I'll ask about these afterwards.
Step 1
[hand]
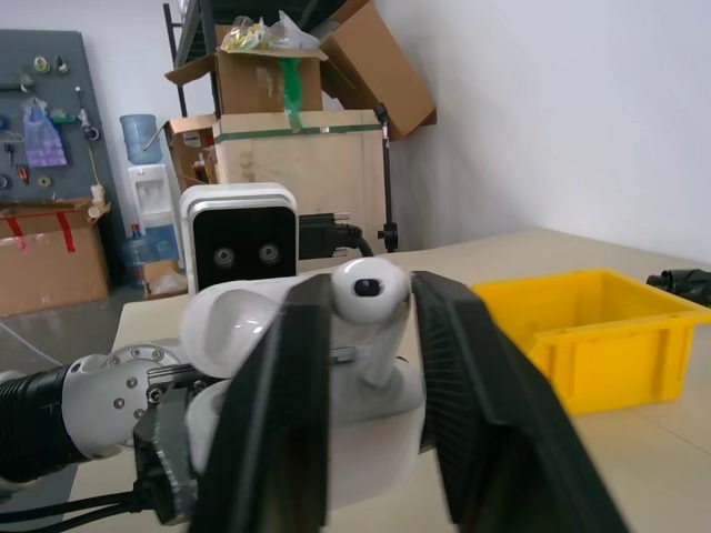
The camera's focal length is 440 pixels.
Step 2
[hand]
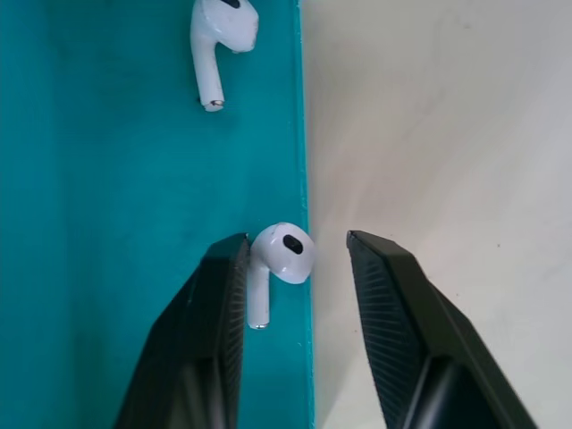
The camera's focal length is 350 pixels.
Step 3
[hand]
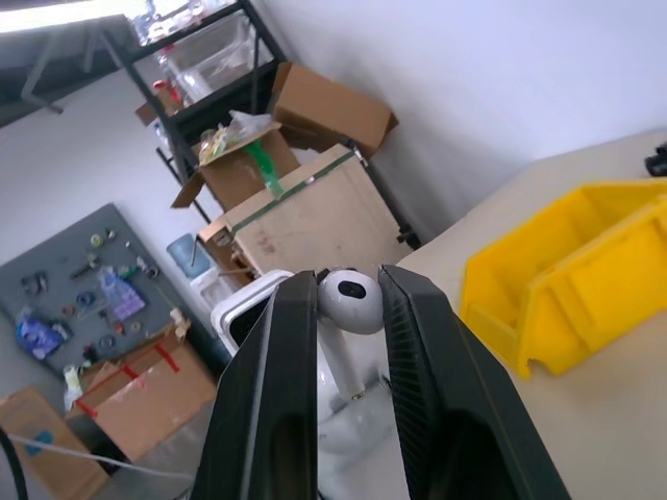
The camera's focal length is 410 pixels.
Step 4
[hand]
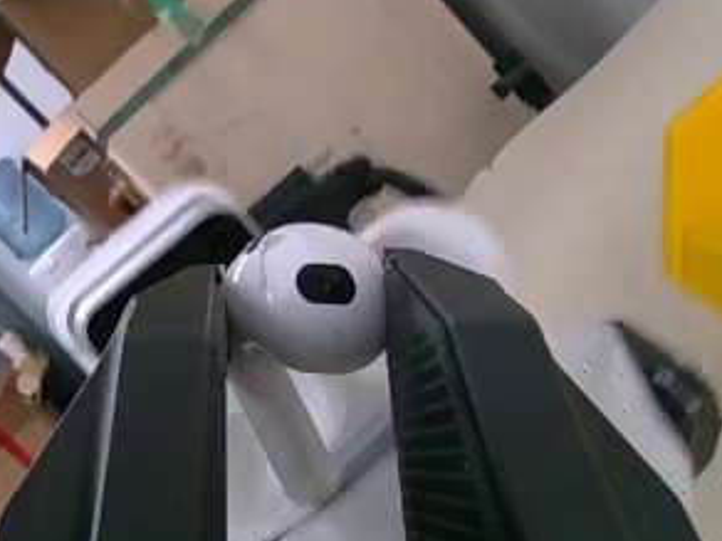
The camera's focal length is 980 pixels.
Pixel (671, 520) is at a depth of 0.067 m.
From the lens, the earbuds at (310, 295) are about 0.102 m away.
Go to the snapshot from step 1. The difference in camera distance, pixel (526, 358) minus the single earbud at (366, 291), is -0.029 m.
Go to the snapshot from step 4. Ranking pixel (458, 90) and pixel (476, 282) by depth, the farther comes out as pixel (458, 90).
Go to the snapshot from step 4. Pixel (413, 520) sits 0.085 m from the camera.
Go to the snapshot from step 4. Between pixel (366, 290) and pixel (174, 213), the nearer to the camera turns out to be pixel (366, 290).
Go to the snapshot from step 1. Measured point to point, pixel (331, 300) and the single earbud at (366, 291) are 0.009 m apart.
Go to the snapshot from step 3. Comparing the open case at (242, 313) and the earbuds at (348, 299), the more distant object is the open case.
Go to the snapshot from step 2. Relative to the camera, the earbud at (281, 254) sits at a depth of 0.093 m.
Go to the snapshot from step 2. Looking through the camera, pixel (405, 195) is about 0.117 m away.
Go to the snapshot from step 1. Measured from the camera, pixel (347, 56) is 0.920 m away.
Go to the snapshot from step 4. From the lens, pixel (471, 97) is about 1.015 m away.
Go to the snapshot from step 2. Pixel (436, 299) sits 0.066 m from the camera.
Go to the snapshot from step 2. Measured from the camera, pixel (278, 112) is 0.109 m away.
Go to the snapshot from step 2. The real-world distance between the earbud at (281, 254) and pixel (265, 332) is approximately 0.028 m.
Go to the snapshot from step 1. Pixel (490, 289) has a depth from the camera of 0.422 m.
